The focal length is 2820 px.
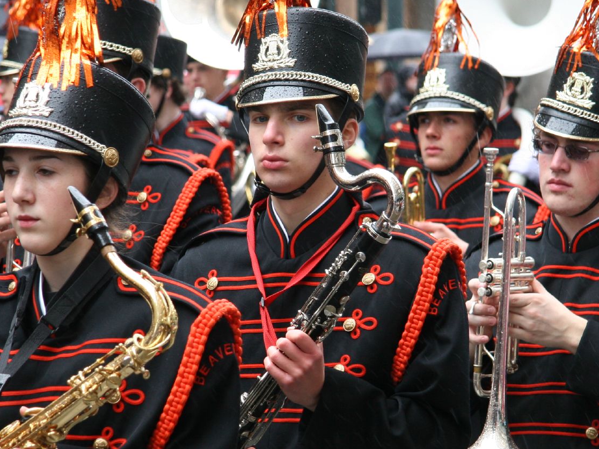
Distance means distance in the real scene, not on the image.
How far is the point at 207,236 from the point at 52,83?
1732 millimetres

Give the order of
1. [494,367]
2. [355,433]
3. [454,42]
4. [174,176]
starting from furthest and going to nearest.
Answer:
1. [454,42]
2. [174,176]
3. [494,367]
4. [355,433]

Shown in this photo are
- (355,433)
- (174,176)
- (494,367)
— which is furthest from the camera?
(174,176)

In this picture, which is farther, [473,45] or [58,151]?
[473,45]

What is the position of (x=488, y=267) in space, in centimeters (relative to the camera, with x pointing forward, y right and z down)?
(915, 61, 14)

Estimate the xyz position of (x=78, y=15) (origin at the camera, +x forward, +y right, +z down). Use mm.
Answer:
(7266, -570, -538)

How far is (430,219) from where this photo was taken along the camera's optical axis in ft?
45.1

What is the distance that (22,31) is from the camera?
14.6 m

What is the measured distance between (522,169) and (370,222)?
11.9m

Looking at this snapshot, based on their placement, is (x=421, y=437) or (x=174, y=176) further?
(x=174, y=176)

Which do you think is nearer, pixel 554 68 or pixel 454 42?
pixel 554 68

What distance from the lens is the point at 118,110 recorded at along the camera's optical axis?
23.5ft

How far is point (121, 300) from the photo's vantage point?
691cm

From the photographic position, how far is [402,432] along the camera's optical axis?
25.0ft

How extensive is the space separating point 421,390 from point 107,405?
4.71ft

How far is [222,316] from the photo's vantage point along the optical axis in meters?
6.83

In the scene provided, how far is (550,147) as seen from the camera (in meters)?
9.73

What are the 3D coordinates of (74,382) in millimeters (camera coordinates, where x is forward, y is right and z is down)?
(6376, -510, 359)

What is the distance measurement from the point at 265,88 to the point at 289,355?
1.21 metres

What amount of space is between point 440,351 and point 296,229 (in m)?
0.64

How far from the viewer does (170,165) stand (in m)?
11.9

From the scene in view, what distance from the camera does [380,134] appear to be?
1321 inches

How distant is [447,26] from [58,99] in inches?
325
